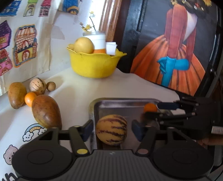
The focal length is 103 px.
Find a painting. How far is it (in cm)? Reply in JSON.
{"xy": [178, 53], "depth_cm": 54.9}
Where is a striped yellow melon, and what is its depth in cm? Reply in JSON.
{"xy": [111, 129], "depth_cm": 14.0}
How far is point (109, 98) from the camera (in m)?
0.25
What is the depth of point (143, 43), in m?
0.58
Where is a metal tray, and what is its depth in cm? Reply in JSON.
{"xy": [122, 104], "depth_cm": 25.2}
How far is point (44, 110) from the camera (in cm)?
13.6
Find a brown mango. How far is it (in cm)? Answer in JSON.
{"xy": [46, 111], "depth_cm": 13.7}
